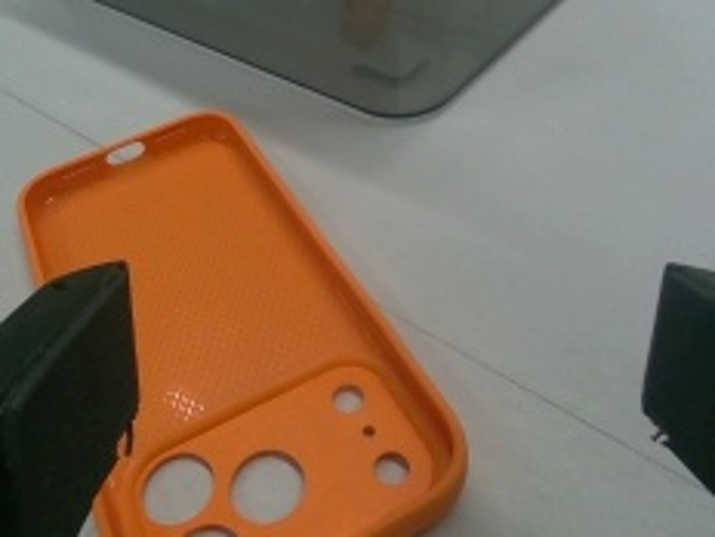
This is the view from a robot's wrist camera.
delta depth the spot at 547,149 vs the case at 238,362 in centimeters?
4.4

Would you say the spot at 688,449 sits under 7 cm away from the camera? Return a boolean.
False

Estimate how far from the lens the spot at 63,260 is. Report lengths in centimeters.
19.7

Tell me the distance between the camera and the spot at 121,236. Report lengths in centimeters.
20.3

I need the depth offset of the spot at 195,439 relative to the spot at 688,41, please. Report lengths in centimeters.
-8.7

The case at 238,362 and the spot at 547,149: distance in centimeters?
11.8

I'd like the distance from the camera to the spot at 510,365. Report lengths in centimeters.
16.6

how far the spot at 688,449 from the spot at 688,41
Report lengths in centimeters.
20.3

